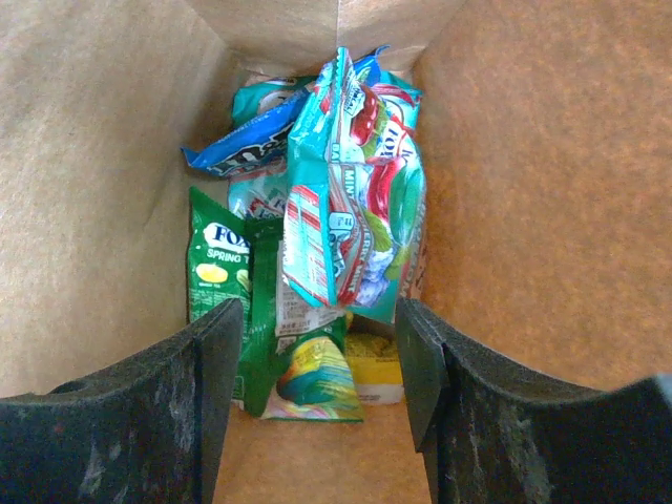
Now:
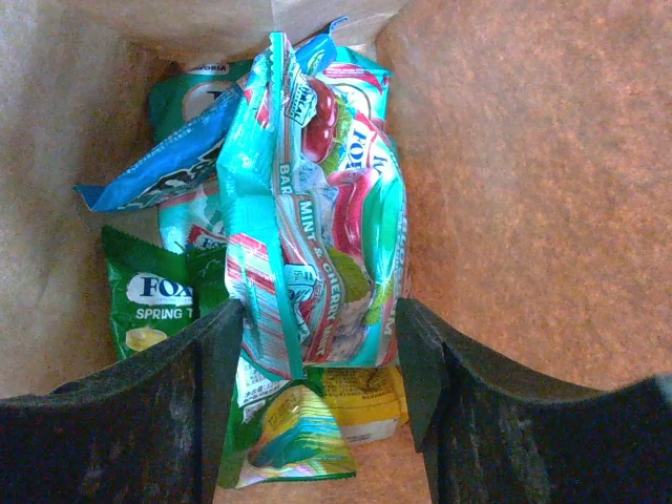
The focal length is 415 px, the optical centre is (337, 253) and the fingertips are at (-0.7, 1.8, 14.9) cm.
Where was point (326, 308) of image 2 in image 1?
[359, 249]
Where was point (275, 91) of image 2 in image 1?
[337, 88]
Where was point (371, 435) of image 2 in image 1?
[380, 397]
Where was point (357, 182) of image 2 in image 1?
[388, 164]
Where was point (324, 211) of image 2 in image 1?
[362, 181]
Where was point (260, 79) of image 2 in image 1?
[326, 79]
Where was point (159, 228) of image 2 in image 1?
[228, 197]
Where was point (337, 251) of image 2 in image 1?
[369, 212]
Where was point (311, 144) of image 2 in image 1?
[357, 130]
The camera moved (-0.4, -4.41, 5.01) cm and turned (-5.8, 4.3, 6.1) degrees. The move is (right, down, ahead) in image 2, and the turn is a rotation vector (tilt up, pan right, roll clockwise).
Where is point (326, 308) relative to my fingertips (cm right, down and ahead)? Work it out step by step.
Match in image 1: (359, 249)
Lens distortion: small
Corrected for the turn = (359, 249) rotated by (5.8, -4.3, -6.1) degrees = (325, 206)
Parallax in y = 206 - 308 = -102 px
Pixels from centre = 206 - 253 = -47 px
Depth = (focal length * move down - pixels from centre * move ahead) / parallax = (415 * (-4.41) - (-47) * 5.01) / (-102) = (-1830.15 - (-235.47)) / (-102) = -1594.68 / (-102) = 15.6 cm
Right of the camera = (x - centre x) * depth / focal length = (326 - 337) * 15.6 / 415 = -0.4 cm
Down from the camera = (y - centre y) * depth / focal length = (308 - 253) * 15.6 / 415 = 2.1 cm
Offset = (right, down, depth) - fingertips = (-0.4, 2.1, 15.6) - (-0.7, 1.8, 14.9) = (0.3, 0.3, 0.7) cm
If I closed now, would that point be between the fingertips? yes
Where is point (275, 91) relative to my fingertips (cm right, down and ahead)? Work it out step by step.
Match in image 1: (337, 88)
Lens distortion: small
Corrected for the turn = (337, 88) rotated by (5.8, -4.3, -6.1) degrees = (284, 39)
Parallax in y = 39 - 91 = -52 px
Pixels from centre = 39 - 253 = -214 px
Depth = (focal length * move down - pixels from centre * move ahead) / parallax = (415 * (-4.41) - (-214) * 5.01) / (-52) = (-1830.15 - (-1072.14)) / (-52) = -758.01 / (-52) = 14.6 cm
Right of the camera = (x - centre x) * depth / focal length = (275 - 337) * 14.6 / 415 = -2.2 cm
Down from the camera = (y - centre y) * depth / focal length = (91 - 253) * 14.6 / 415 = -5.7 cm
Offset = (right, down, depth) - fingertips = (-2.2, -5.7, 14.6) - (-0.7, 1.8, 14.9) = (-1.5, -7.5, -0.3) cm
If I closed now, would that point be between the fingertips? no
